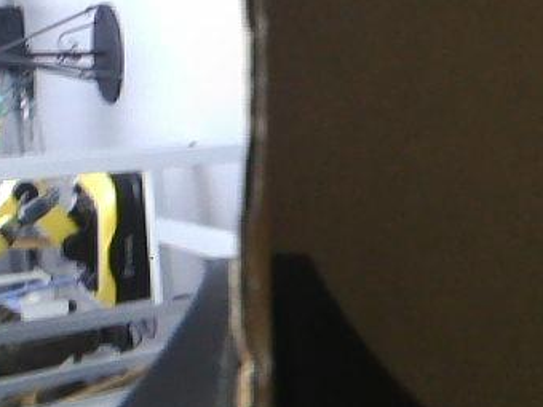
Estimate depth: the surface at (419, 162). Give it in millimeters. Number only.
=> 154
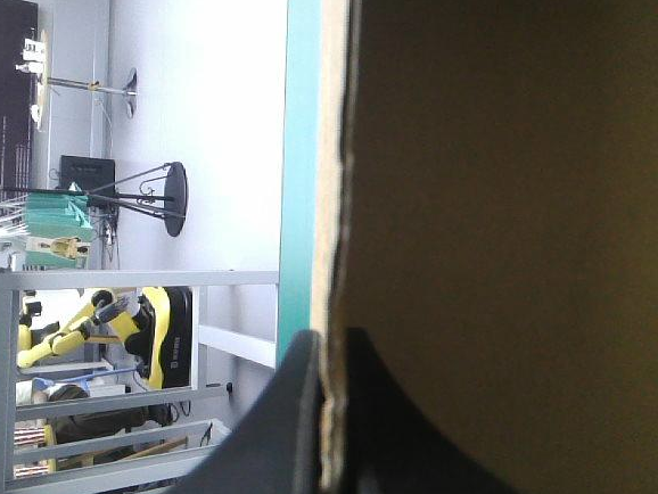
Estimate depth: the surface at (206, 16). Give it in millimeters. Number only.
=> 2794
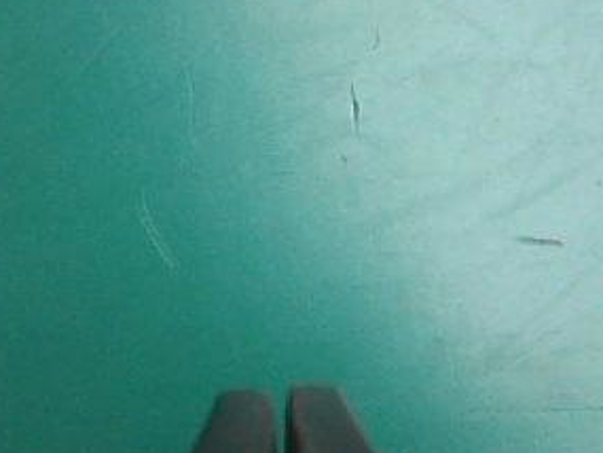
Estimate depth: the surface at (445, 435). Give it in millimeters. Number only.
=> 230
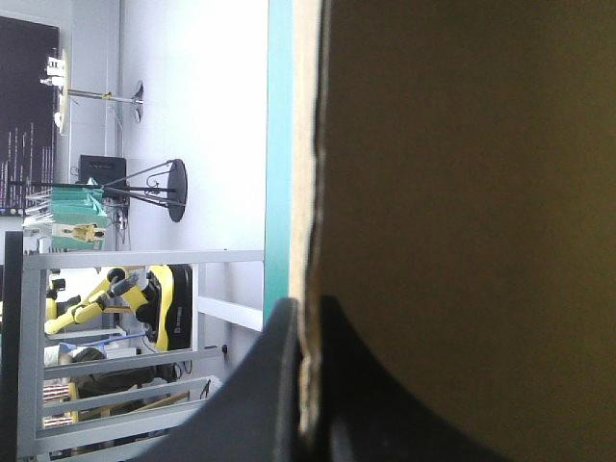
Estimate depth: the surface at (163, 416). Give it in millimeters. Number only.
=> 1577
